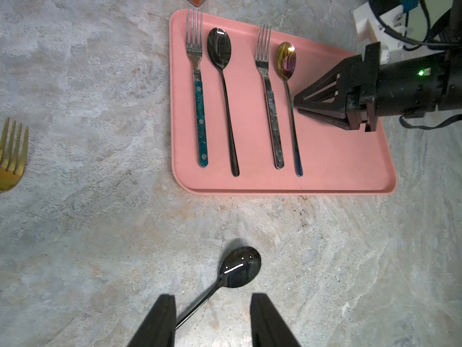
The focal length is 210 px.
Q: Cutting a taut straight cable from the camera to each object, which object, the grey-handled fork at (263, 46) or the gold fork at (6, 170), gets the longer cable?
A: the grey-handled fork
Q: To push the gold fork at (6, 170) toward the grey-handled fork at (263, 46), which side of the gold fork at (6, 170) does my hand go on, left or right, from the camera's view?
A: left
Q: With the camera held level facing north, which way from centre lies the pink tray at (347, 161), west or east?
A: east
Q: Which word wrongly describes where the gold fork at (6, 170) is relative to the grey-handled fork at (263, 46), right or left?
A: right
